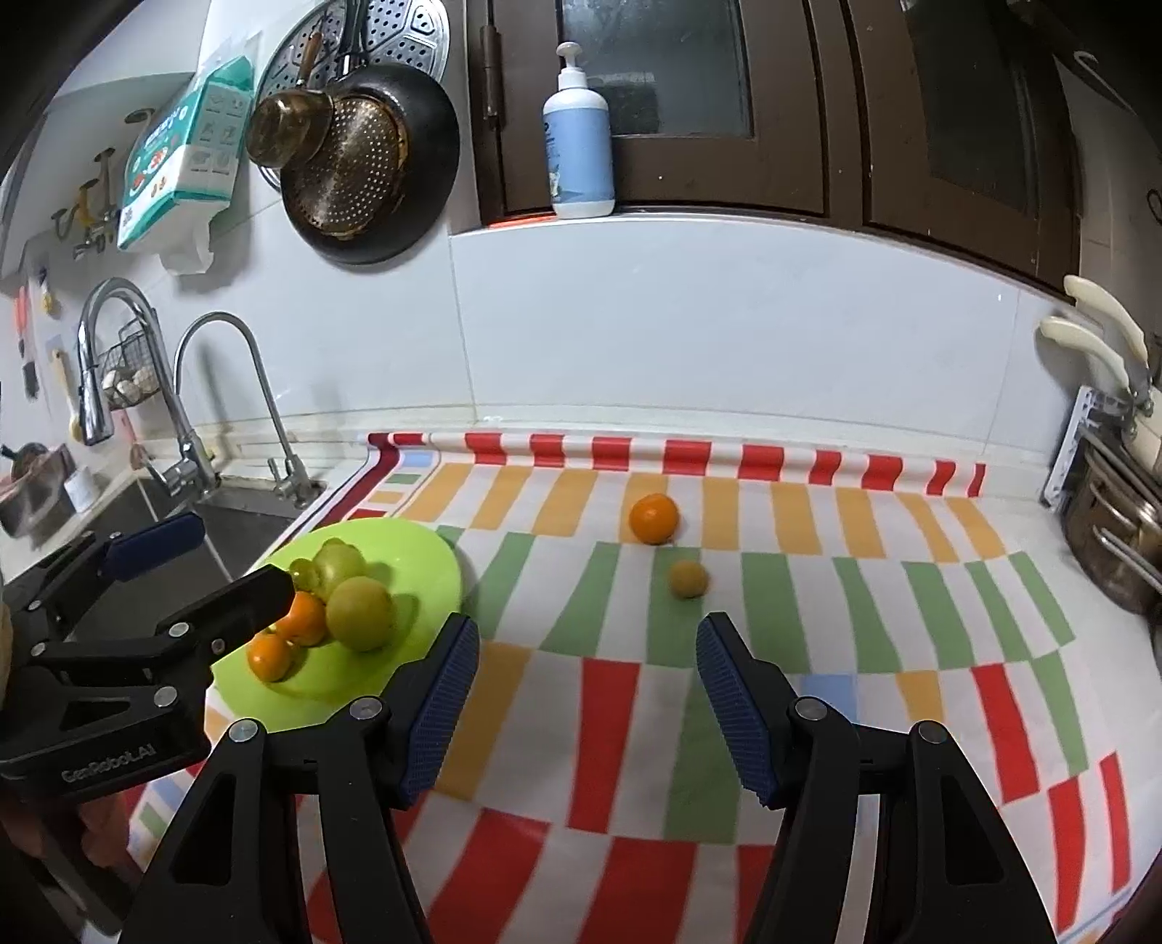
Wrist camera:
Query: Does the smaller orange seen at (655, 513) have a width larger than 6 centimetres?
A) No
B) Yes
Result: A) No
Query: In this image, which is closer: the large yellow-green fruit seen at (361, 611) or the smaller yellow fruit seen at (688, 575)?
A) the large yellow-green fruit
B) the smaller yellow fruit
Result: A) the large yellow-green fruit
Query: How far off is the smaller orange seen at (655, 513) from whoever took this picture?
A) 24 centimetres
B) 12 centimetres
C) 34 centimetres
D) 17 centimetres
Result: C) 34 centimetres
